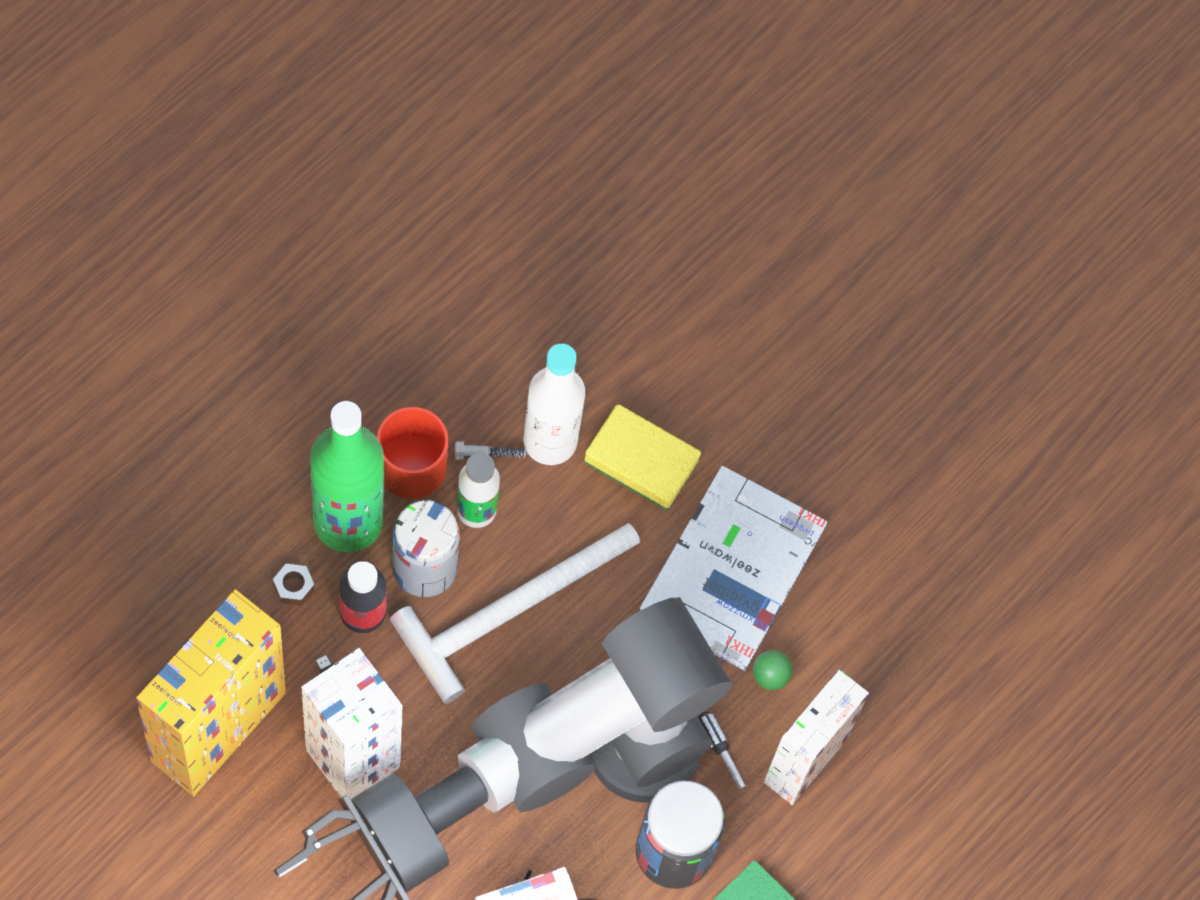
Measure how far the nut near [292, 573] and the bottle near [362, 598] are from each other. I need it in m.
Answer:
0.12 metres
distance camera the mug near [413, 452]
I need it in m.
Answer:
3.53 metres
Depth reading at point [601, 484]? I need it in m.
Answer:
3.53 metres
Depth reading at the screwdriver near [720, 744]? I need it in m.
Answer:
3.42 metres
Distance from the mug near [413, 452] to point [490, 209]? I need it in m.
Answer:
0.31 metres
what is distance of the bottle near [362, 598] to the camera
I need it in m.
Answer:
3.37 metres
